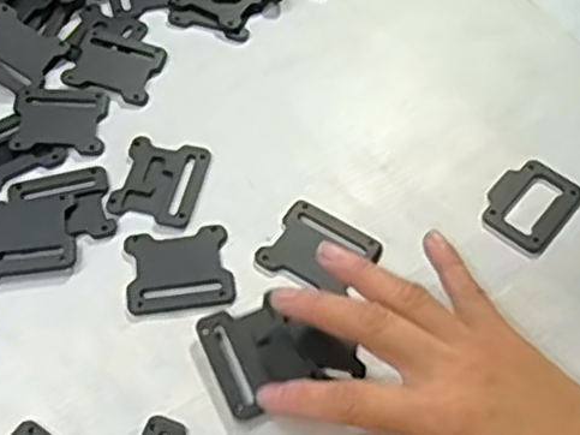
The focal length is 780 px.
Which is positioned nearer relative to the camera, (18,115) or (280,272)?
(280,272)

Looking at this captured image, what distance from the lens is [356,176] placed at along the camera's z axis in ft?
1.390

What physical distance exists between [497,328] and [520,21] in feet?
0.769

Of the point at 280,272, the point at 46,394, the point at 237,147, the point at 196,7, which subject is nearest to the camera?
the point at 46,394

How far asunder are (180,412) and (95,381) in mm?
42

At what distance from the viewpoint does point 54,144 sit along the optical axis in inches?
16.56

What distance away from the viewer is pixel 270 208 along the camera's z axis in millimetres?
407

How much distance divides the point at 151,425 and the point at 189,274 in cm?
7.6

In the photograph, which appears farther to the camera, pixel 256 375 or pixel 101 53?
pixel 101 53

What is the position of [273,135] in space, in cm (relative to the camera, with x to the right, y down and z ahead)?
(-0.9, -4.6, 43.5)

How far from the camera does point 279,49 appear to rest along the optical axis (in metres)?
0.475

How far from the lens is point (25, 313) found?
0.367 meters

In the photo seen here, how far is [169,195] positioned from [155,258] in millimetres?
39

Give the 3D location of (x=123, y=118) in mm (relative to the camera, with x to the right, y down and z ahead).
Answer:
(-93, -55, 435)

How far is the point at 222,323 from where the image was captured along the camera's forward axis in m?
0.362

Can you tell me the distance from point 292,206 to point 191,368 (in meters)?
0.100

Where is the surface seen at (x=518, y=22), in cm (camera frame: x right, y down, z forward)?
(14.1, -12.1, 49.2)

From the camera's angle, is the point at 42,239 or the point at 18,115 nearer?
the point at 42,239

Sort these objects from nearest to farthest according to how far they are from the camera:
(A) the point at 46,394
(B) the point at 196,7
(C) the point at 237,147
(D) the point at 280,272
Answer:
(A) the point at 46,394, (D) the point at 280,272, (C) the point at 237,147, (B) the point at 196,7

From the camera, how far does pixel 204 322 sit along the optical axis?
0.363 meters

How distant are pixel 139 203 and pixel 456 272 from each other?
0.163m

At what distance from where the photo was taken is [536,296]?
0.388 meters

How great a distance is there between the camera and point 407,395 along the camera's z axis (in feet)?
1.004
